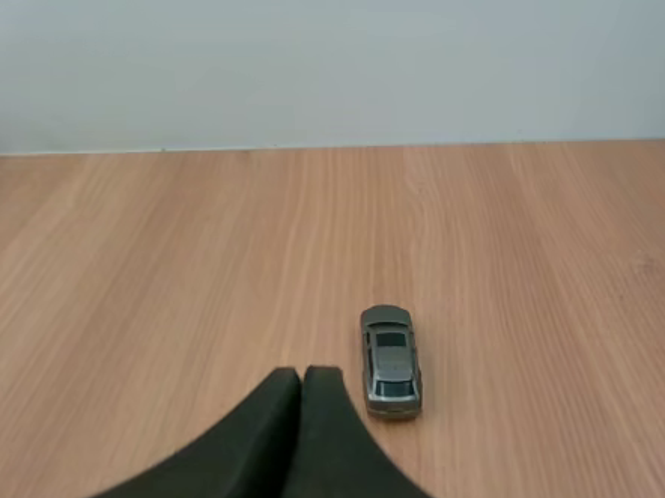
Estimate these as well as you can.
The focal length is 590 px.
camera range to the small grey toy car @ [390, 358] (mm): 267
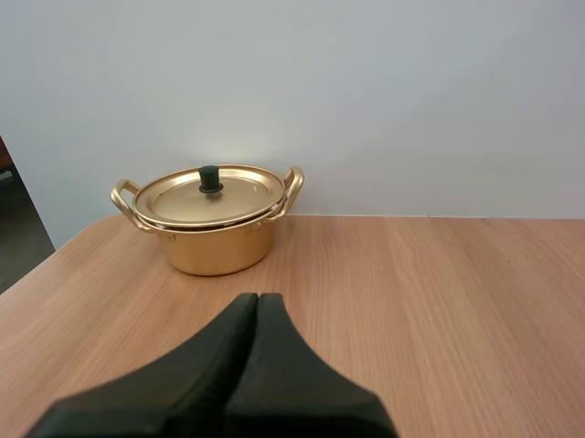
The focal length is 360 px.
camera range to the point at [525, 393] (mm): 247
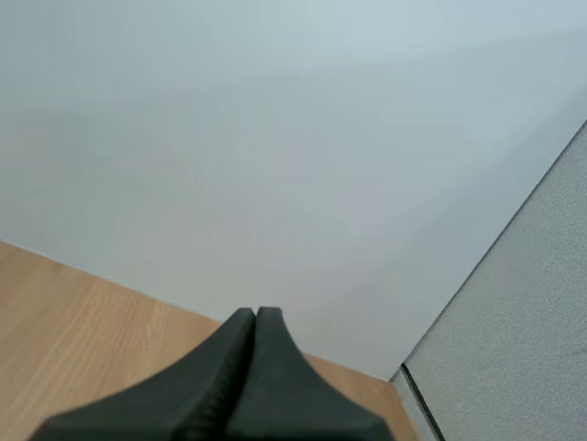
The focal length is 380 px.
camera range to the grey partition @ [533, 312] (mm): 462
